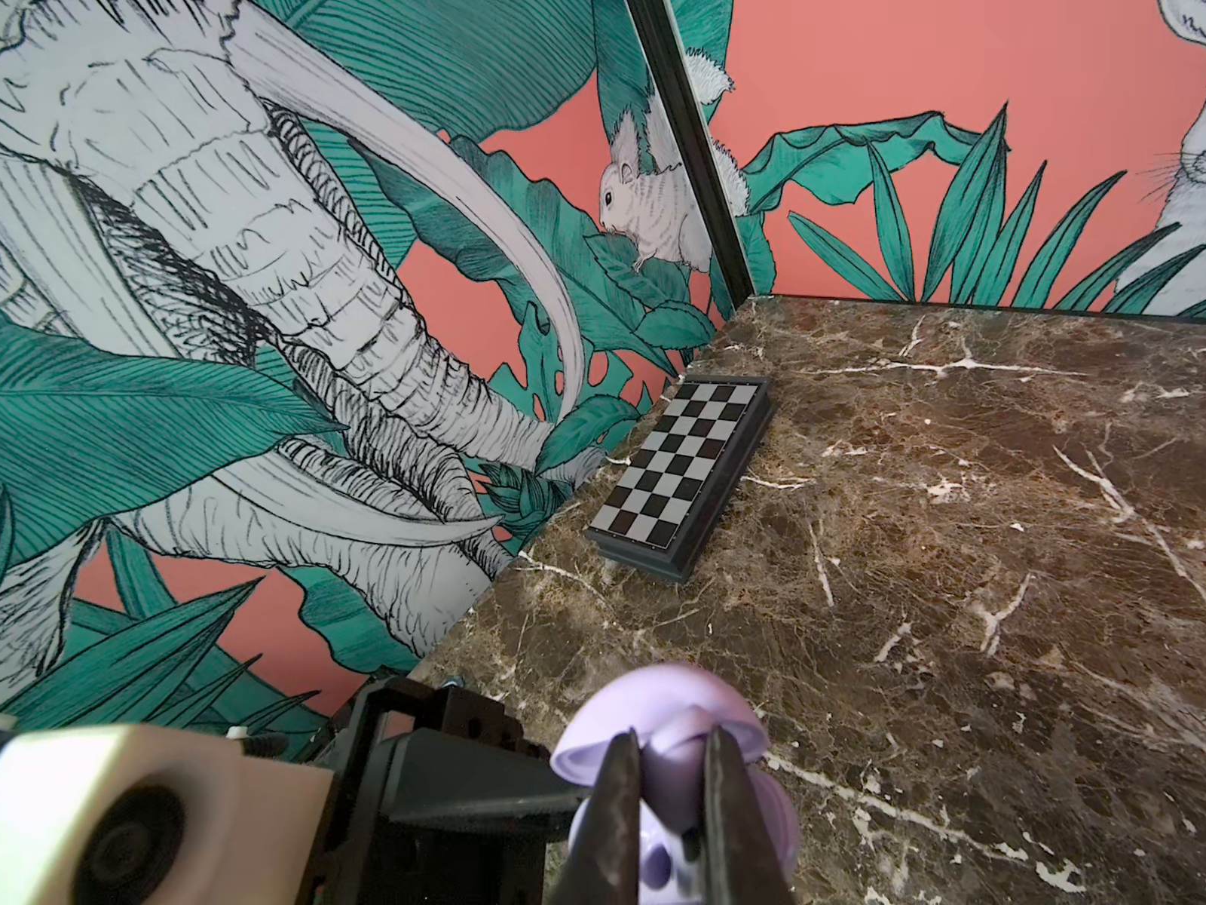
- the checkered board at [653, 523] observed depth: 52.7 cm.
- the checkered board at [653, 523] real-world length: 24.9 cm.
